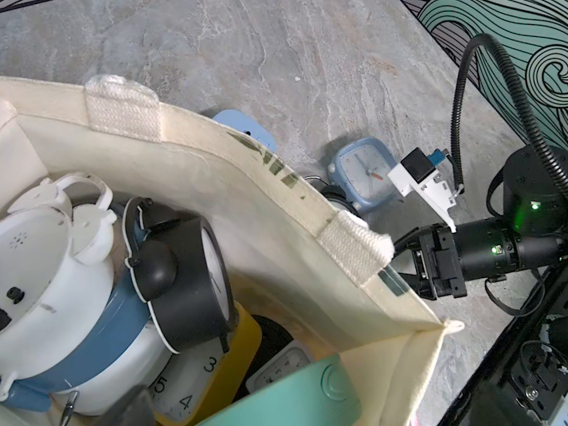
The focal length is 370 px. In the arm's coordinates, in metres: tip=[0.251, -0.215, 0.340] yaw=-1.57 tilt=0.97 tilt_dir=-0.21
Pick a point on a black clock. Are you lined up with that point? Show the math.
Black clock: at (186, 284)
Where the gripper would land if it went straight down: (227, 389)
Offset right in the picture: about -0.040 m
Offset up in the picture: about 0.058 m
Picture right, in the arm's axes = (cos(yaw), sin(yaw)) = (cos(-1.57), sin(-1.57)) = (0.001, -1.000)
Picture up, in the arm's axes = (-sin(yaw), cos(yaw)) = (1.000, 0.001)
Move = offset right * picture right + offset up * picture up = -0.040 * (0.001, -1.000) + 0.058 * (1.000, 0.001) = (0.058, 0.040) m
New position = tip + move = (0.251, -0.215) + (0.058, 0.040) = (0.309, -0.175) m
Length of the move = sqrt(0.058^2 + 0.040^2) = 0.070 m
Lined up (within 0.02 m)? 0.070 >= 0.02, so no
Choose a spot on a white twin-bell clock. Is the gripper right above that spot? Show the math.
White twin-bell clock: at (22, 270)
Where the gripper would land if it went straight down: (227, 389)
Offset right in the picture: about -0.129 m
Offset up in the picture: about 0.056 m
Picture right, in the arm's axes = (cos(yaw), sin(yaw)) = (cos(-1.57), sin(-1.57)) = (0.001, -1.000)
Picture up, in the arm's axes = (-sin(yaw), cos(yaw)) = (1.000, 0.001)
Move = offset right * picture right + offset up * picture up = -0.129 * (0.001, -1.000) + 0.056 * (1.000, 0.001) = (0.056, 0.129) m
New position = tip + move = (0.251, -0.215) + (0.056, 0.129) = (0.307, -0.086) m
Length of the move = sqrt(0.056^2 + 0.129^2) = 0.141 m
Lined up (within 0.02 m)? 0.141 >= 0.02, so no
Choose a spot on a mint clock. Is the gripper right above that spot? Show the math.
Mint clock: at (266, 424)
Where the gripper would land if it went straight down: (227, 389)
Offset right in the picture: about 0.013 m
Offset up in the picture: about -0.016 m
Picture right, in the arm's axes = (cos(yaw), sin(yaw)) = (cos(-1.57), sin(-1.57)) = (0.001, -1.000)
Picture up, in the arm's axes = (-sin(yaw), cos(yaw)) = (1.000, 0.001)
Move = offset right * picture right + offset up * picture up = 0.013 * (0.001, -1.000) + (-0.016) * (1.000, 0.001) = (-0.016, -0.013) m
New position = tip + move = (0.251, -0.215) + (-0.016, -0.013) = (0.235, -0.228) m
Length of the move = sqrt((-0.016)^2 + (-0.013)^2) = 0.021 m
Lined up (within 0.02 m)? 0.021 >= 0.02, so no
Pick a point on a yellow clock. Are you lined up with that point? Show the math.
Yellow clock: at (236, 358)
Where the gripper would land if it went straight down: (227, 389)
Offset right in the picture: about 0.004 m
Offset up in the picture: about 0.021 m
Picture right, in the arm's axes = (cos(yaw), sin(yaw)) = (cos(-1.57), sin(-1.57)) = (0.001, -1.000)
Picture up, in the arm's axes = (-sin(yaw), cos(yaw)) = (1.000, 0.001)
Move = offset right * picture right + offset up * picture up = 0.004 * (0.001, -1.000) + 0.021 * (1.000, 0.001) = (0.021, -0.004) m
New position = tip + move = (0.251, -0.215) + (0.021, -0.004) = (0.272, -0.219) m
Length of the move = sqrt(0.021^2 + (-0.004)^2) = 0.021 m
Lined up (within 0.02 m)? 0.021 >= 0.02, so no
